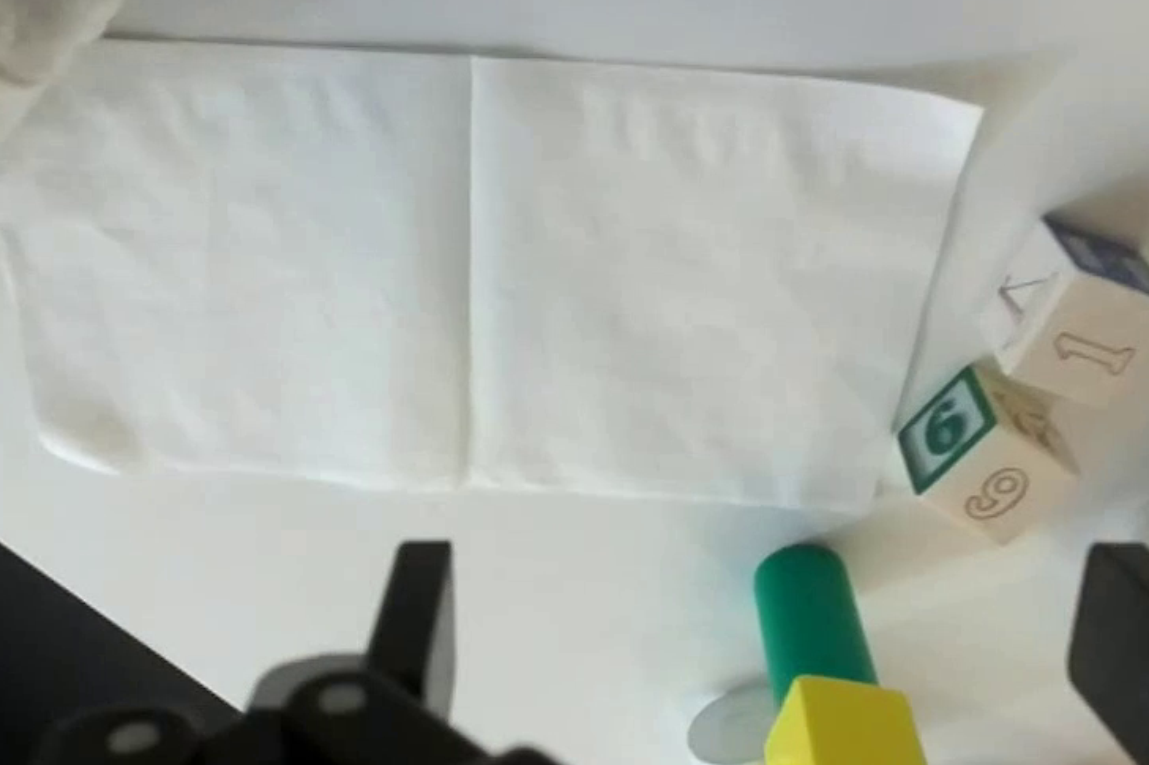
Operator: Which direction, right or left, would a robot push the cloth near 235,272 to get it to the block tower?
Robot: right
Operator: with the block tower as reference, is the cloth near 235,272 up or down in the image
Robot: up
